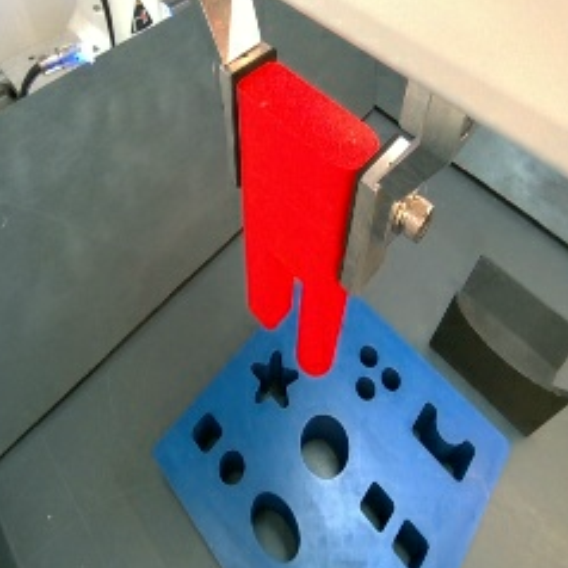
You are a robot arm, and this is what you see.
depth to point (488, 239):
51.1 cm
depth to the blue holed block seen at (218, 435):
35.6 cm
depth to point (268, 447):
32.6 cm
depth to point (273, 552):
33.0 cm
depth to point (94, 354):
39.9 cm
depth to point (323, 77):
56.0 cm
